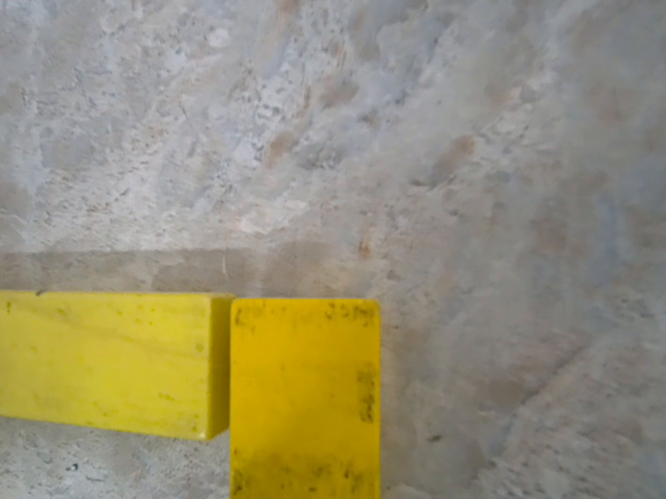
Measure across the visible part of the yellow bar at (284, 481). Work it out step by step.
True size ≈ 2.8 cm
Edge pixels: (230, 481), (380, 481)
Apparent size = 380 - 230 = 150 px
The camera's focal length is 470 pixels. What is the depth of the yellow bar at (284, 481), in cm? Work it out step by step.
Depth = focal length · true size / apparent size = 470 · 2.8 / 150 = 8.8 cm
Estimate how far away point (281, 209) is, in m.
0.11
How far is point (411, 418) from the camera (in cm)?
10.3
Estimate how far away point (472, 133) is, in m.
0.10
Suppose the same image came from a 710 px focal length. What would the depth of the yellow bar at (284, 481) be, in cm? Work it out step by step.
Depth = focal length · true size / apparent size = 710 · 2.8 / 150 = 13.3 cm
